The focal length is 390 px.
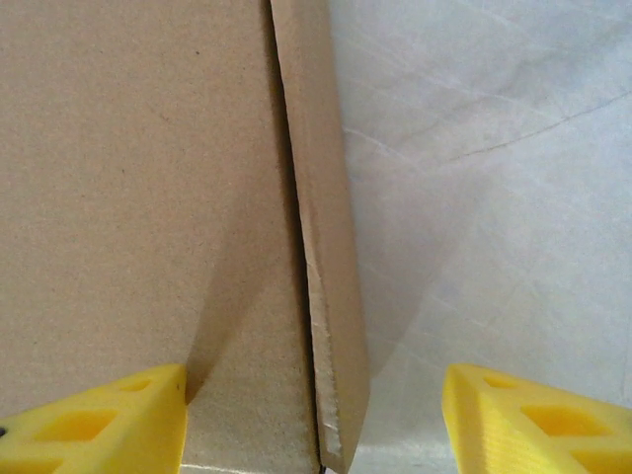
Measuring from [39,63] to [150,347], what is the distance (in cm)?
8.2

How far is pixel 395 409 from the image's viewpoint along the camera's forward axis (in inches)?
4.73

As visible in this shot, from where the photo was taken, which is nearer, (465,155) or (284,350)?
(284,350)

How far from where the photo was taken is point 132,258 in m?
0.098

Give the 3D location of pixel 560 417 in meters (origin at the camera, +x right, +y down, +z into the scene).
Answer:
(0.046, 0.033, 0.071)

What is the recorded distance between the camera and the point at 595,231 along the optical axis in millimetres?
100

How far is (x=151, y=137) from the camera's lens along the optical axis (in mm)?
95

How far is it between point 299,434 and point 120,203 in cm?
7.1

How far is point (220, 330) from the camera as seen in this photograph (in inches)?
3.58

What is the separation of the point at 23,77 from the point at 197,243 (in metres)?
0.071

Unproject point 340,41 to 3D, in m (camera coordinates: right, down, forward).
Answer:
(0.009, -0.060, 0.117)

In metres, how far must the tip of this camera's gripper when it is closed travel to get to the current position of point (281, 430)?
0.013

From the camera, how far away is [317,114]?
95 millimetres

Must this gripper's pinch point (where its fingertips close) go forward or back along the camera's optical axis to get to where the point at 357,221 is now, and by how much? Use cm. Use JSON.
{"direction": "forward", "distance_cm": 2.7}

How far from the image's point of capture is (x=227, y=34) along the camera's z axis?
0.087 meters

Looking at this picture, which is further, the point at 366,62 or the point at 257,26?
the point at 366,62

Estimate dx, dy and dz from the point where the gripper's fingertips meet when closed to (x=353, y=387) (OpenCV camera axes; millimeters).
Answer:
(9, 4, 8)

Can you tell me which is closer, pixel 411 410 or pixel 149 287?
pixel 149 287

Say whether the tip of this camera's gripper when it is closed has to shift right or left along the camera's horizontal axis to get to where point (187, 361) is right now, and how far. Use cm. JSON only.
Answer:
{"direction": "left", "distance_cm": 3.2}

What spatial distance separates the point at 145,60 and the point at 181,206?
0.122 ft

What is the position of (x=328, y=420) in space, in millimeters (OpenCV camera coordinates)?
(4, 41, 86)

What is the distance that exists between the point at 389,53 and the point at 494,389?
0.093 meters

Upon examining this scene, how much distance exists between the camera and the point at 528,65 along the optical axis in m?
0.102

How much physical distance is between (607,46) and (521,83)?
0.020 m

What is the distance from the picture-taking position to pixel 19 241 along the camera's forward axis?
10.9 centimetres
